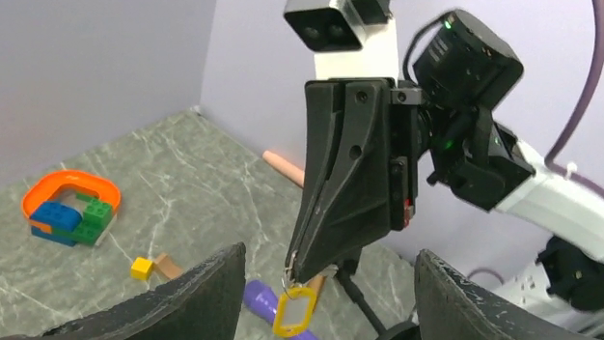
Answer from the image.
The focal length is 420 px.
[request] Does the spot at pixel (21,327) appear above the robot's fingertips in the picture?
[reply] no
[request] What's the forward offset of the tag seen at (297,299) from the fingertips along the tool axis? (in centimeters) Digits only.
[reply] 3.0
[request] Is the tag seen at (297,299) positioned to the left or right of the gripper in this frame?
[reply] left
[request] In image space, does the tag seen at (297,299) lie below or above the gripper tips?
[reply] below
